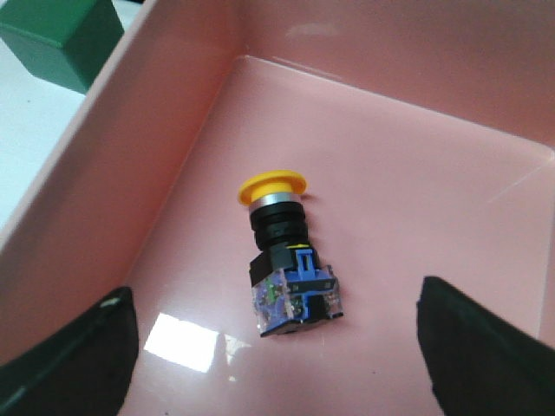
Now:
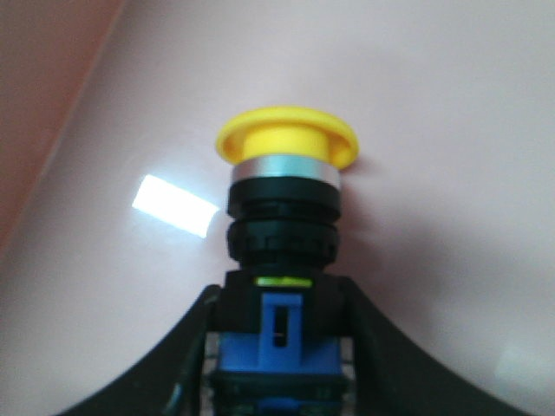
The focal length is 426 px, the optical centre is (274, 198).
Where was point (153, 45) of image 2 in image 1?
[201, 166]
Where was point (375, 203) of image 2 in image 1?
[332, 241]
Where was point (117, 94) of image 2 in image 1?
[182, 193]
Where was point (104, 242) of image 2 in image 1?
[177, 275]
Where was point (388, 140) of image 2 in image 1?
[335, 206]
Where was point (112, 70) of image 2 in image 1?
[179, 181]
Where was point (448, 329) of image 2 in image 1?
[385, 312]
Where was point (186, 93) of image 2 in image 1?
[220, 189]
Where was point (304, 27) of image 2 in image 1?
[282, 150]
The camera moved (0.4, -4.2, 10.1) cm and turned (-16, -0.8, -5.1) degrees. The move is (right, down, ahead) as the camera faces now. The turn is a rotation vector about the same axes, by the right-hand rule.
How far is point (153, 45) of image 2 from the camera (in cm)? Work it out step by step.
In image 1: (201, 166)
Lens distortion: small
With the camera's turn undone = (201, 166) rotated by (16, 0.8, 5.1) degrees = (211, 34)
Disparity in x = 211 − 153 = 58 px
Pixels from centre = 211 − 274 = -63 px
Depth = (focal length × move right − pixels from centre × move ahead) / disparity = (426 × 0.4 − (-63) × 10.1) / 58 = (170.4 − (-636.3)) / 58 = 806.7 / 58 = 13.9 cm
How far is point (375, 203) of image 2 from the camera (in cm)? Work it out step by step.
In image 1: (332, 241)
Lens distortion: small
With the camera's turn undone = (332, 241) rotated by (16, 0.8, 5.1) degrees = (340, 127)
Disparity in y = 127 − 203 = -76 px
Pixels from centre = 127 − 198 = -71 px
Depth = (focal length × move down − pixels from centre × move ahead) / disparity = (426 × (-4.2) − (-71) × 10.1) / (-76) = (-1789.2 − (-717.1)) / (-76) = -1072.1 / (-76) = 14.1 cm
